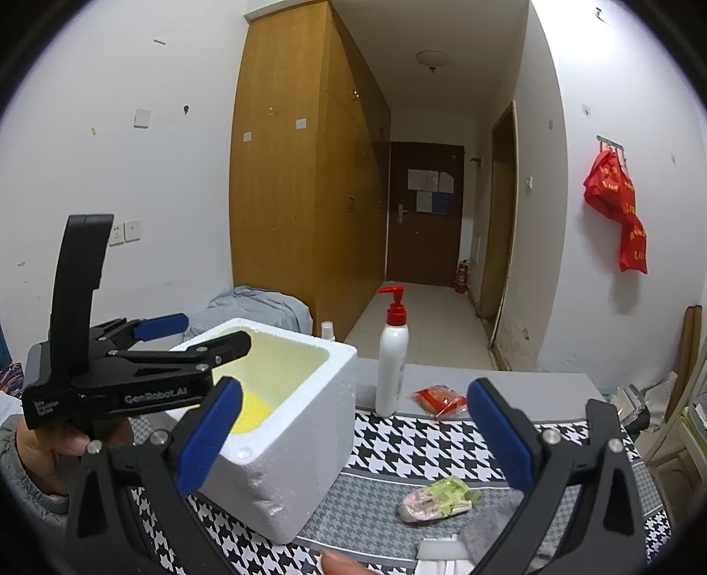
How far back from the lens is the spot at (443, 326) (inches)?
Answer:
Around 99.4 in.
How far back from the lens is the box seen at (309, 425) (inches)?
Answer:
Around 7.7 in.
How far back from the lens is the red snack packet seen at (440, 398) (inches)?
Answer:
Around 15.5 in.
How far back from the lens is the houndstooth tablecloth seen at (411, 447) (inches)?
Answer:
Around 13.0 in.
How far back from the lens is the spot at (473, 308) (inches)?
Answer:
Around 116.6 in.
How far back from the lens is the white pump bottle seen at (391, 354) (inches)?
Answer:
Around 14.0 in.
